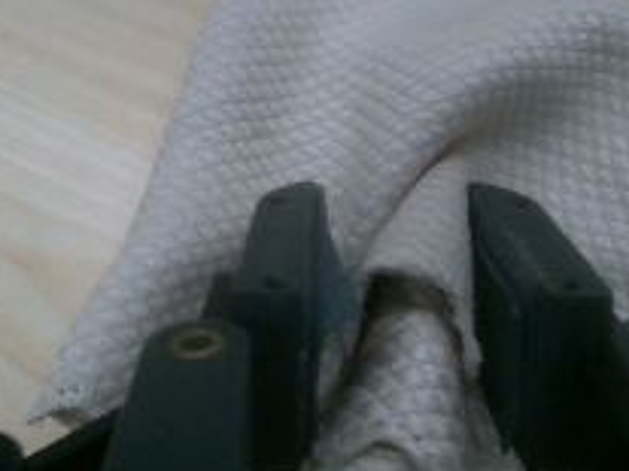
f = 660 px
1. Say how far the spot at pixel 205,86 is from the spot at pixel 16,192. Report lengths in centimeters.
4.5
2. How distant is the spot at pixel 7,335 from the spot at pixel 390,156 (centimeters)?
7.3
3. How far is the spot at pixel 205,86 from where the picture was taken (centimeters)?
10.9
4. Find the depth of the spot at pixel 16,192. Report lengths in centimeters.
12.6
5. closer one? the spot at pixel 7,335 / the spot at pixel 390,156
spot at pixel 390,156
6. Depth estimate for the spot at pixel 433,150, please. Report lengths in centimeters.
9.8
7. Give the depth of the spot at pixel 515,311 relative to the camera. Report lengths in centimeters.
7.2
